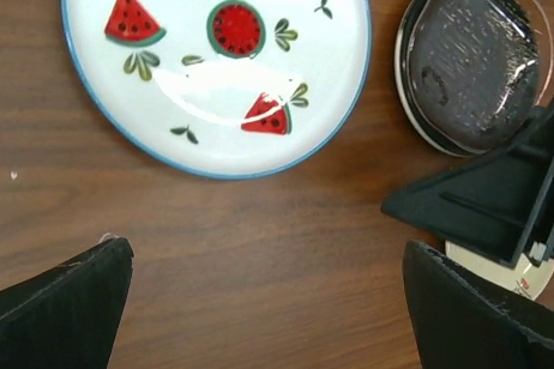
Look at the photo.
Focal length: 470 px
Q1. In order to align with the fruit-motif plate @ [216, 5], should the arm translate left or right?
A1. left

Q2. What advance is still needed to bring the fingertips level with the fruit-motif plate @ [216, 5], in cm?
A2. about 21 centimeters

